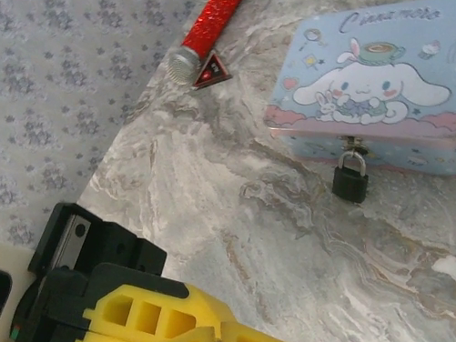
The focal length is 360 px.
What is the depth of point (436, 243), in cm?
29.8
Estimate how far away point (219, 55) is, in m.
0.539
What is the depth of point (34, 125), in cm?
57.5
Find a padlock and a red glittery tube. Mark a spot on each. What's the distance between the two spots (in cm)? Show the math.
Padlock: at (349, 183), depth: about 33.2 cm
Red glittery tube: at (186, 62), depth: about 51.5 cm
Gap in the image plane: about 25.3 cm
Depth gap = 51.5 - 33.2 = 18.3 cm
Total distance = sqrt(gap in the image plane^2 + depth gap^2) = sqrt(25.3^2 + 18.3^2) = 31.2 cm
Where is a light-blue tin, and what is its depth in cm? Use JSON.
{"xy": [396, 76], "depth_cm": 28.7}
